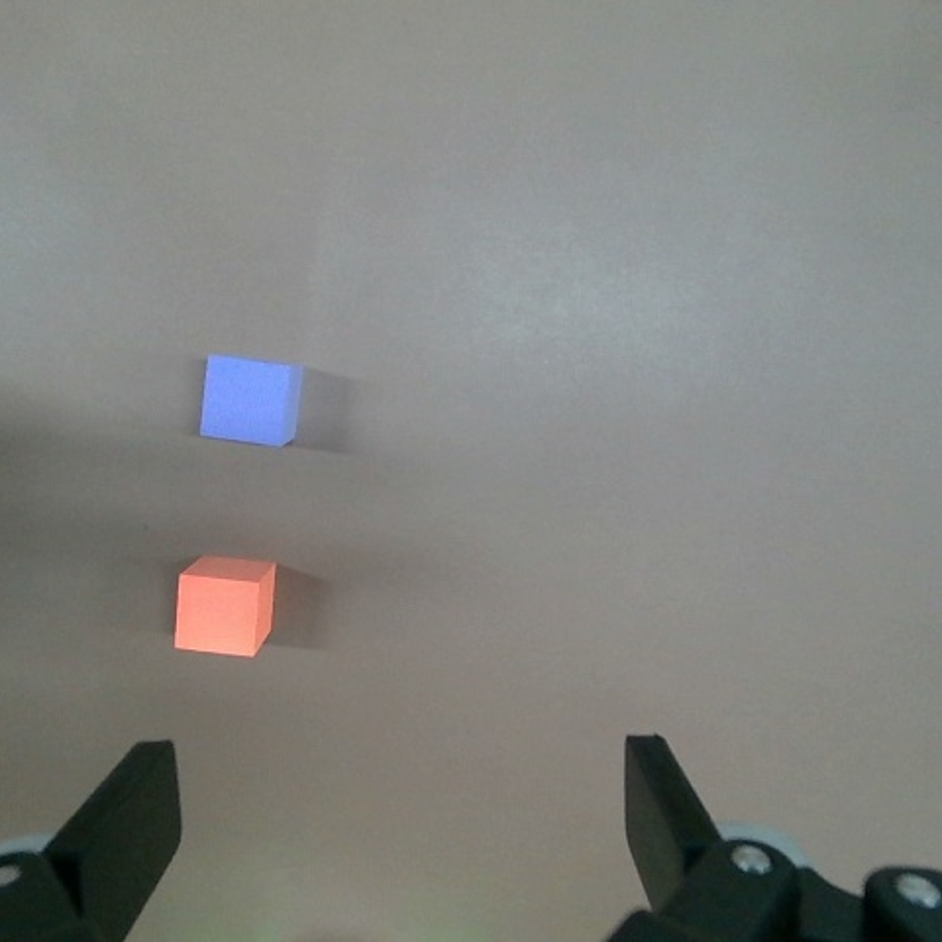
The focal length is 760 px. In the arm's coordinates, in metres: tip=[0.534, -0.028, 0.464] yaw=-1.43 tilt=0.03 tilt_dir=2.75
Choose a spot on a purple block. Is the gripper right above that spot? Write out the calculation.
Purple block: at (250, 401)
Spot straight below the gripper: (441, 468)
Gap right in the image ≈ -0.138 m
Gap up in the image ≈ 0.059 m
Image right, in the arm's axes = (cos(yaw), sin(yaw)) = (cos(-1.43), sin(-1.43)) = (0.140, -0.990)
Image up, in the arm's axes = (-sin(yaw), cos(yaw)) = (0.990, 0.140)
Move = gap right * image right + gap up * image up = -0.138 * (0.140, -0.990) + 0.059 * (0.990, 0.140) = (0.039, 0.145) m
Target = tip + move = (0.534, -0.028) + (0.039, 0.145) = (0.573, 0.117) m
Distance to move = sqrt(0.039^2 + 0.145^2) = 0.150 m
Lined up (within 0.02 m)? 0.150 >= 0.02, so no
